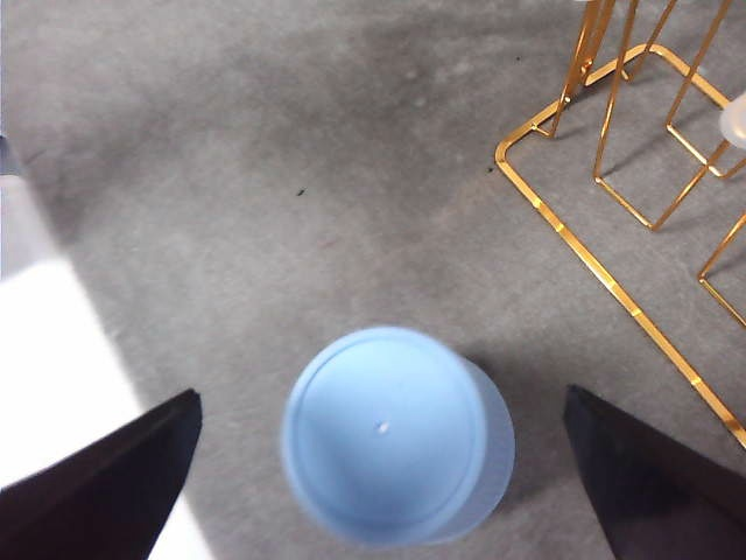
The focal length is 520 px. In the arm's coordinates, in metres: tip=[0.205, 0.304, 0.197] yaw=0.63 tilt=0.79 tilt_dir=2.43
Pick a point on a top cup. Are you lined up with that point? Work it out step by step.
Top cup: pixel (391, 432)
Spot straight below the gripper: (422, 433)
Gap right in the picture: about -0.011 m
Gap up in the picture: about 0.000 m
Picture right, in the arm's axes = (cos(yaw), sin(yaw)) = (cos(0.63), sin(0.63)) = (0.808, 0.589)
Picture up, in the arm's axes = (-sin(yaw), cos(yaw)) = (-0.589, 0.808)
Move = gap right * picture right + gap up * picture up = -0.011 * (0.808, 0.589) + 0.000 * (-0.589, 0.808) = (-0.009, -0.006) m
Goal = tip + move = (0.205, 0.304) + (-0.009, -0.006) = (0.196, 0.298) m
Length of the move = sqrt((-0.009)^2 + (-0.006)^2) = 0.011 m
Lined up (within 0.02 m)? 0.011 < 0.02, so yes
